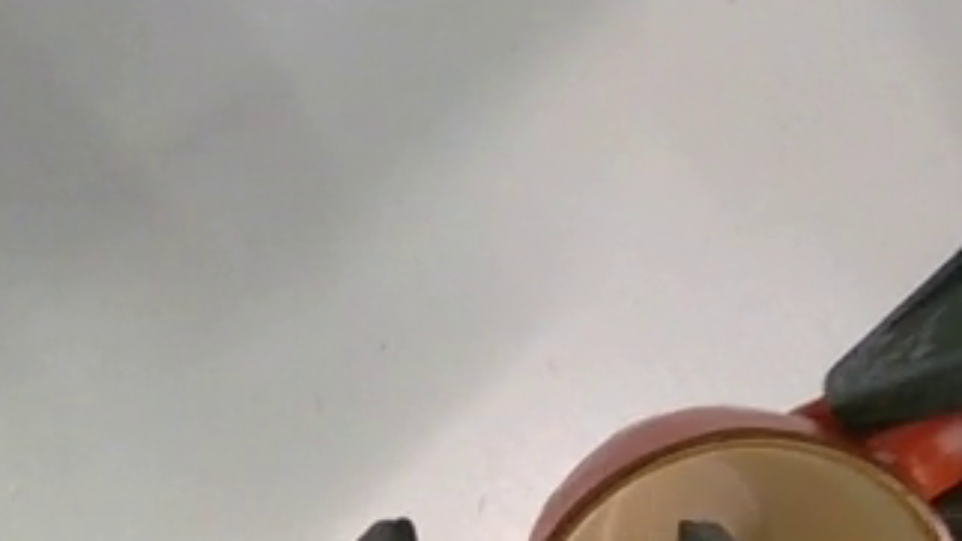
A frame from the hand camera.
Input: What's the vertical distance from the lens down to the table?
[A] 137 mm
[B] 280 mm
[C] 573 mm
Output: [B]
